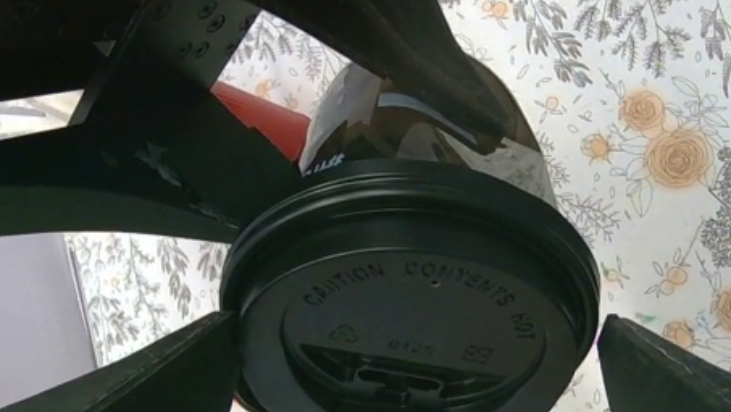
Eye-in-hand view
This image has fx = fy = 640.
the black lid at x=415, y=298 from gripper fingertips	0.9 inches
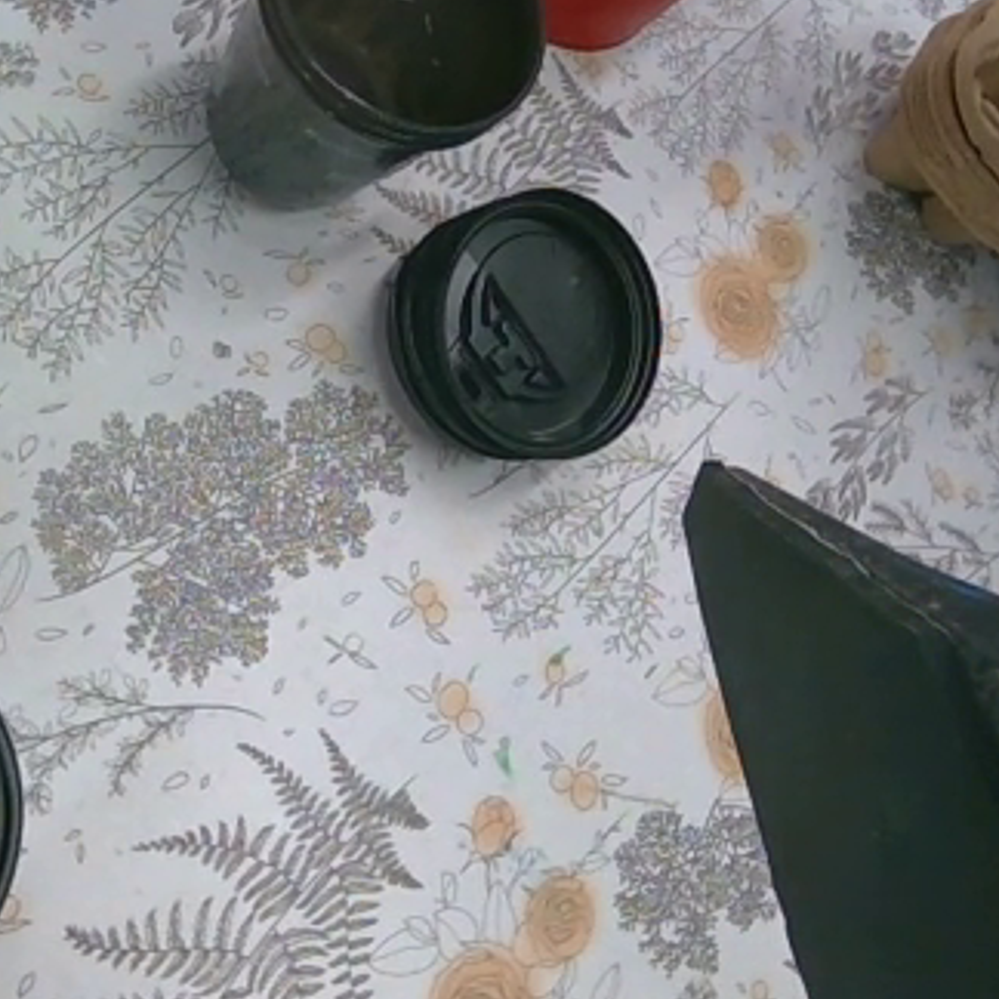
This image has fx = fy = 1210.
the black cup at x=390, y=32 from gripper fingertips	11.5 inches
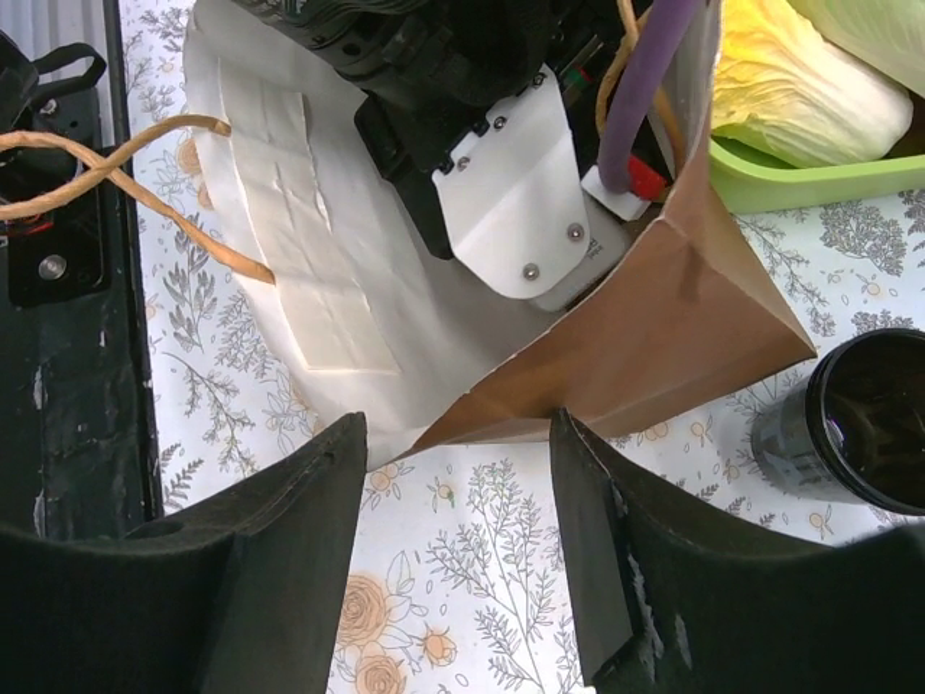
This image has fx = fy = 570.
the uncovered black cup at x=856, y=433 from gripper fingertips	11.9 inches
